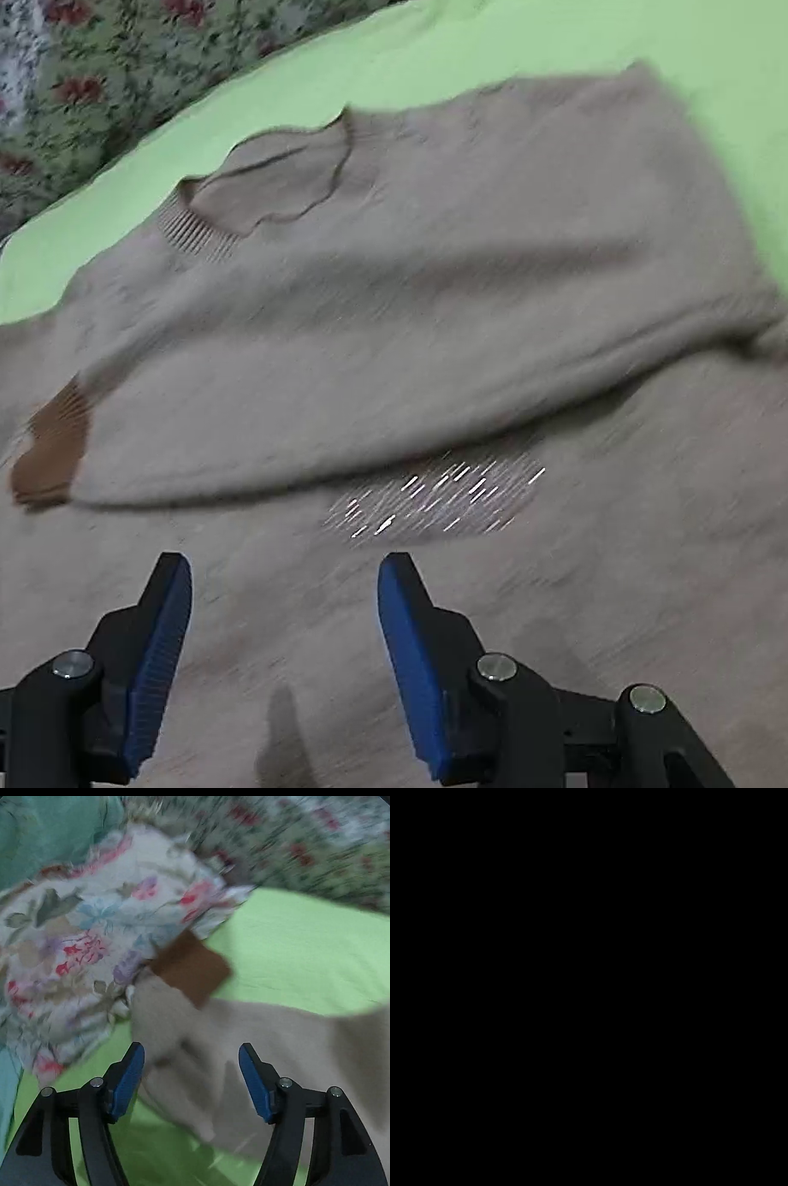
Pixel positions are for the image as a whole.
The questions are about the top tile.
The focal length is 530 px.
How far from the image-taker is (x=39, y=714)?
52 millimetres

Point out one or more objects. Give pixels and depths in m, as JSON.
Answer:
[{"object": "sweater", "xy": [459, 345], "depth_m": 0.194}]

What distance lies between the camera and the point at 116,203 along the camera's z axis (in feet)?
1.387

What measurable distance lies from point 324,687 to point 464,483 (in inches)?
3.10

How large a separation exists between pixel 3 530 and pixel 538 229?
0.342 meters

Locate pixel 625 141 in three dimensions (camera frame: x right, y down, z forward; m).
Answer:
(0.107, -0.110, 0.199)

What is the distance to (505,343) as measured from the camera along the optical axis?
0.183 metres

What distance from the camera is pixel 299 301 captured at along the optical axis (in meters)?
0.250

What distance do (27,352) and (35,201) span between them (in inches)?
12.14

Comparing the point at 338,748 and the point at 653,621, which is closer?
the point at 653,621

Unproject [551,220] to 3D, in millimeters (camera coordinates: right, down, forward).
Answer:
(65, -70, 201)

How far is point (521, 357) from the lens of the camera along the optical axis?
174 mm

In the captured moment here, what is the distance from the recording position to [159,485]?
0.220 meters

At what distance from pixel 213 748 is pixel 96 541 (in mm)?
126

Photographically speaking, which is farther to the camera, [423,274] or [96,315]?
[96,315]

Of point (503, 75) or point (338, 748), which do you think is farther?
point (503, 75)

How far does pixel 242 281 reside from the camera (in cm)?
27.7

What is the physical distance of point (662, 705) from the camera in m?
0.070
